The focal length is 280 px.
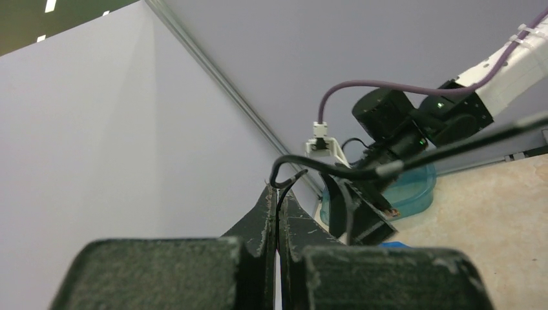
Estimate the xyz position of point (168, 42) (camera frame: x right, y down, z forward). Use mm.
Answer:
(-353, -361, 888)

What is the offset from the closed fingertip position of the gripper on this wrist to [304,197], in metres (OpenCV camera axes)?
(0.104, 0.149, 0.961)

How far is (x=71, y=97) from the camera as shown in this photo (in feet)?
2.10

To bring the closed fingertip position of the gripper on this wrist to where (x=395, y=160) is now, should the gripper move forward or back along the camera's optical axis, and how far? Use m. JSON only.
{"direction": "forward", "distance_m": 0.246}

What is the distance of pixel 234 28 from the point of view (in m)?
0.85

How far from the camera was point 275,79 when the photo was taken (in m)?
0.91

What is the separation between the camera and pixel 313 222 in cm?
9.2

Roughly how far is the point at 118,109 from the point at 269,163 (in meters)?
0.52

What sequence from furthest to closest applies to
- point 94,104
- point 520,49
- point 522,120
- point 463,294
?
1. point 522,120
2. point 94,104
3. point 520,49
4. point 463,294

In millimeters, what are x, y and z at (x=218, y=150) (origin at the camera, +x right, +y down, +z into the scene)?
(-193, -15, 892)

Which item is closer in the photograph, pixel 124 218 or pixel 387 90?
pixel 387 90

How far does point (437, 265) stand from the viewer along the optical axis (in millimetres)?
32

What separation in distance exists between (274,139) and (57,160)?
0.66 m

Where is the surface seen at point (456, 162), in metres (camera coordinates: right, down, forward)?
(0.538, 0.022, 0.836)

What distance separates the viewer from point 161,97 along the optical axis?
811 millimetres

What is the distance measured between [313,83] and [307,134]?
20.5cm

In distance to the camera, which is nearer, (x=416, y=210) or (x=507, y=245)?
(x=507, y=245)

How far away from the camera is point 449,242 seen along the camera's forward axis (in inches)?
26.21

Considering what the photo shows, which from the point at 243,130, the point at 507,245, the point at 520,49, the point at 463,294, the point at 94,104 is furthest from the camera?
the point at 243,130

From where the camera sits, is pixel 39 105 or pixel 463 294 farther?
pixel 39 105

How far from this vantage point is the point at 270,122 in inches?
41.03

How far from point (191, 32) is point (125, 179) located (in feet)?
1.75

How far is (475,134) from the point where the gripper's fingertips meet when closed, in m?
0.34

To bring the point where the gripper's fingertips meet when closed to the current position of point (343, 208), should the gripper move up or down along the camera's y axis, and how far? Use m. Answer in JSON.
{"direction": "down", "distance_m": 0.053}

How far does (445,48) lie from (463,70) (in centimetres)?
7.5

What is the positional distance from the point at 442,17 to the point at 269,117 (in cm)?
59.3

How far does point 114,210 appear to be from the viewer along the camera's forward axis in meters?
0.63
